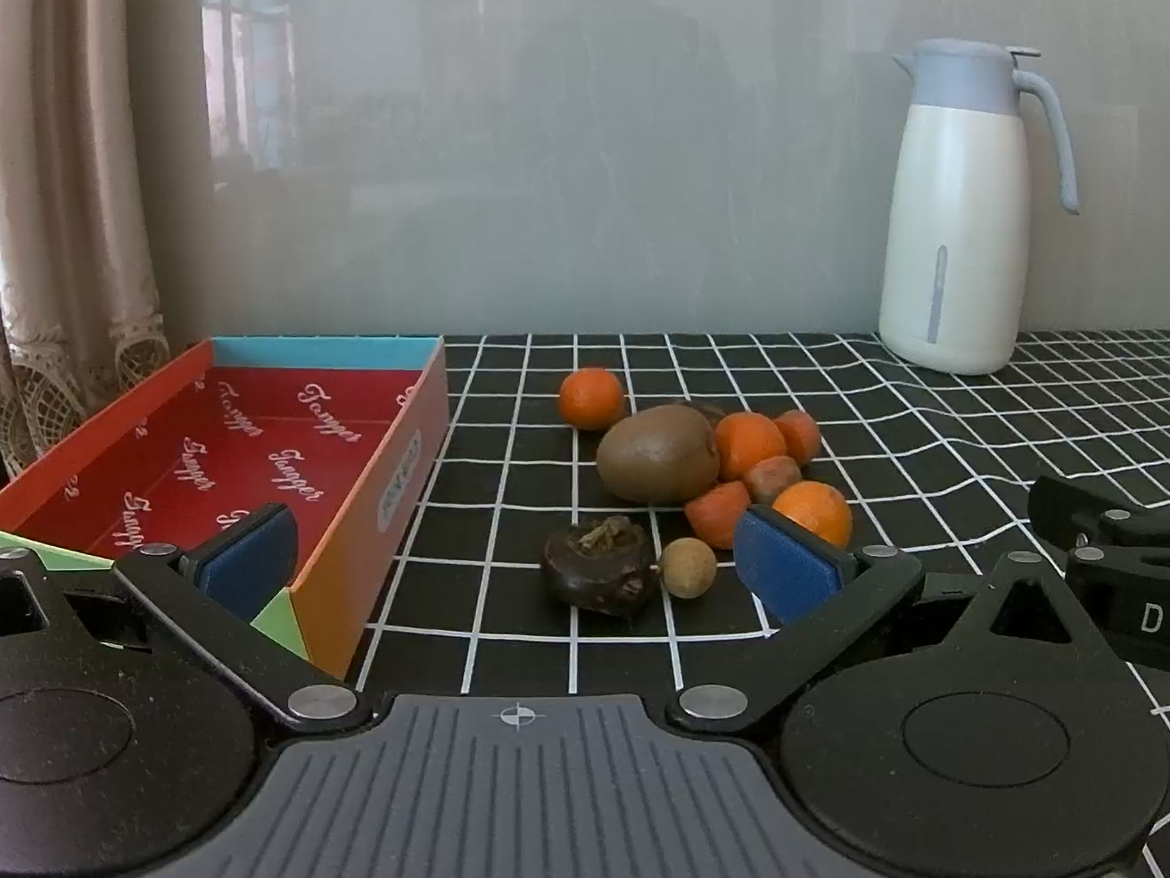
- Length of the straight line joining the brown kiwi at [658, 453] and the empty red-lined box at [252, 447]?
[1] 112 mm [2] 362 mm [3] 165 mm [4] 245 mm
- [4] 245 mm
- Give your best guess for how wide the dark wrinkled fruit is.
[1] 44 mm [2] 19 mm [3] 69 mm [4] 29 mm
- [1] 44 mm
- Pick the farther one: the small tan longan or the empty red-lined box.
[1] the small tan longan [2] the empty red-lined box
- [2] the empty red-lined box
